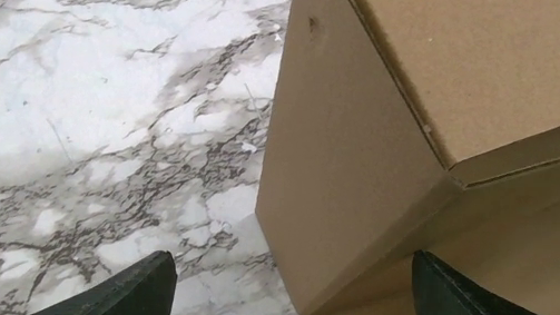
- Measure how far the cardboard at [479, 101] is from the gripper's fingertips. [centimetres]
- 8.2 centimetres.
